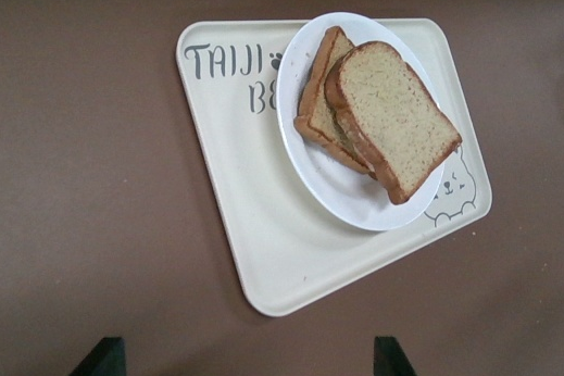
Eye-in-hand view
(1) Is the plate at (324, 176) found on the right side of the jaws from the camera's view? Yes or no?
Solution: yes
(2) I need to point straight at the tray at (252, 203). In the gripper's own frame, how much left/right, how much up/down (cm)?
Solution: The sideways and vertical offset from the gripper's axis to the tray at (252, 203) is 1.2 centimetres to the left and 2.8 centimetres up.
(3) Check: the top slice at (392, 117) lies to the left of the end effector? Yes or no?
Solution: no
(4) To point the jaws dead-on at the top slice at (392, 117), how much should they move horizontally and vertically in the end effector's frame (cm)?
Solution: Shift 12.0 centimetres to the right and 10.6 centimetres up.
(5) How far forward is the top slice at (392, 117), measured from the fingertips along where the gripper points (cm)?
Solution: Something like 24.6 centimetres.
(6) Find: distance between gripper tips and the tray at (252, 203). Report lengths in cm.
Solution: Around 21.7 centimetres to the tray at (252, 203).
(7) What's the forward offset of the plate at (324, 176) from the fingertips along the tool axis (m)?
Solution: That'd be 0.258 metres.
